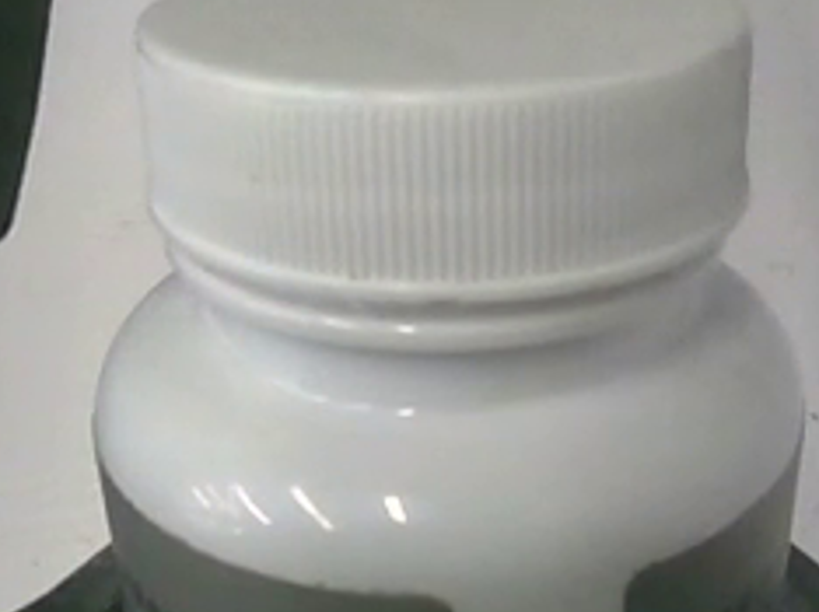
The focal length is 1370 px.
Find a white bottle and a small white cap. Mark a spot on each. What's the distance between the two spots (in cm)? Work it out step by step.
White bottle: at (449, 417), depth: about 8.3 cm
Small white cap: at (379, 127), depth: about 7.4 cm
Difference in the image plane: about 1.7 cm
Depth difference = 8.3 - 7.4 = 0.9 cm
Distance = sqrt(difference in the image plane^2 + depth difference^2) = sqrt(1.7^2 + 0.9^2) = 1.9 cm
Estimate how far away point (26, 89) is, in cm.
11.3
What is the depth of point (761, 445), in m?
0.091
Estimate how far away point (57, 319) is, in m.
0.390
